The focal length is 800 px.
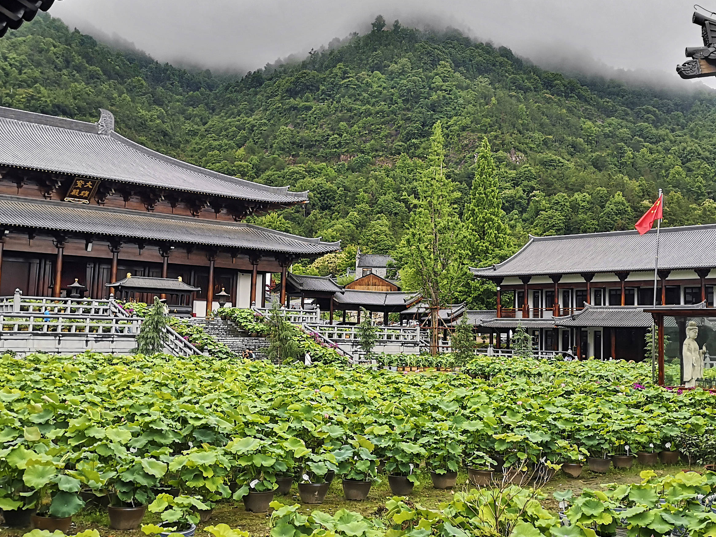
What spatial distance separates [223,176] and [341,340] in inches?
563

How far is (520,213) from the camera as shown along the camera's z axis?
244ft

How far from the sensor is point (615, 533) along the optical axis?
597cm

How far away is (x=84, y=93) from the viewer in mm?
73879

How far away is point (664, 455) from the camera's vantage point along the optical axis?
11130 millimetres

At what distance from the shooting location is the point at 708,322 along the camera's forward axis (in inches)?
1340

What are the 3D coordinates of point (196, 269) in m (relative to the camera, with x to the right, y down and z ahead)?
(-6.49, -0.01, 33.14)

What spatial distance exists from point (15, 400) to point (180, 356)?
10989 mm

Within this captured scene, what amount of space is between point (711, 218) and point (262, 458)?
2452 inches

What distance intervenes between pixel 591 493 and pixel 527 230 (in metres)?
63.2

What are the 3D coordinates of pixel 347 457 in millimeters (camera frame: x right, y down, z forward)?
(-86, 1804, 7825)

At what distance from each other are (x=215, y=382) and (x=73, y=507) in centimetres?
619

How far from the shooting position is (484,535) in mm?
4183

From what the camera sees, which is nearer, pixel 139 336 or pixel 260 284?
pixel 139 336

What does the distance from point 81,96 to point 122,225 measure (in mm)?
47816

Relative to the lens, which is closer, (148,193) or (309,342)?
(309,342)

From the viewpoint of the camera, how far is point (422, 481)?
9.45 metres

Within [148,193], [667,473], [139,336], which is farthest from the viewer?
[148,193]

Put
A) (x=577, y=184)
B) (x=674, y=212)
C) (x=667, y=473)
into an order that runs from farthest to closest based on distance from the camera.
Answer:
1. (x=577, y=184)
2. (x=674, y=212)
3. (x=667, y=473)

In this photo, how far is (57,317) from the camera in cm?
2158

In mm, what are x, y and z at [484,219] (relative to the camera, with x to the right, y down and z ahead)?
(7827, -3015, 48610)

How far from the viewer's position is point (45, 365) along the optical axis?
13993 millimetres

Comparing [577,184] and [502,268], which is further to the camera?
[577,184]
